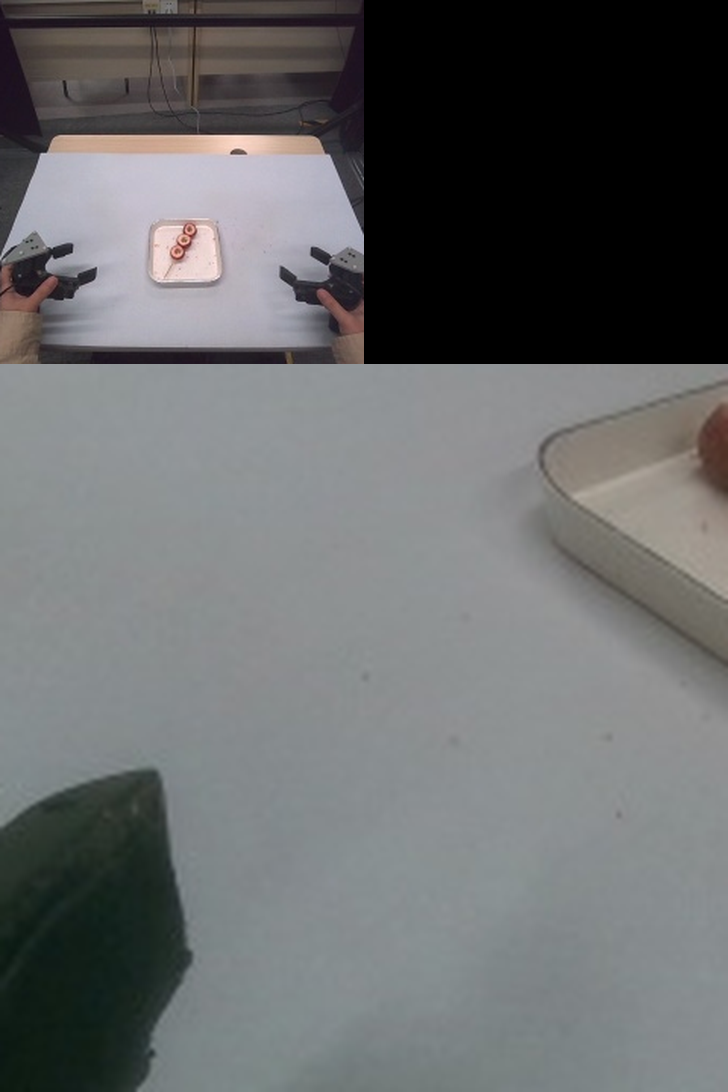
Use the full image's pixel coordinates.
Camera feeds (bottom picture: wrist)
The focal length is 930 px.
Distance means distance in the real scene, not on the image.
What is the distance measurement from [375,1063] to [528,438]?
216 mm

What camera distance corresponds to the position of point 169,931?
9.2cm

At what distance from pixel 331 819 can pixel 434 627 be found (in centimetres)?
6.4

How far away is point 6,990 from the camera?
67 millimetres

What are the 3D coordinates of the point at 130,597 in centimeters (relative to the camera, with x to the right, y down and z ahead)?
(-5.0, -2.9, 21.4)

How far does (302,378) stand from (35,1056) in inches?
10.59

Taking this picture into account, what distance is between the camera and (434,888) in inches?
6.48

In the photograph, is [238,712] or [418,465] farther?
[418,465]

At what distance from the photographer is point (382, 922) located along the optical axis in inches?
6.25

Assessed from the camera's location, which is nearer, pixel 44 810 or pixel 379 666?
pixel 44 810

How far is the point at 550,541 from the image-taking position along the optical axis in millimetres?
252

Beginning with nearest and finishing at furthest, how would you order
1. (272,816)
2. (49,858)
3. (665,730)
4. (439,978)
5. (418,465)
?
(49,858), (439,978), (272,816), (665,730), (418,465)

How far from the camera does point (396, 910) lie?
0.16 metres

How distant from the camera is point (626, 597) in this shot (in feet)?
0.77

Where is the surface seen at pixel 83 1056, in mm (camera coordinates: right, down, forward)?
(-22, 26, 76)

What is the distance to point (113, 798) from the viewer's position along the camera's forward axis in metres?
0.09

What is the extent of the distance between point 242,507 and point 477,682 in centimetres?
8.2
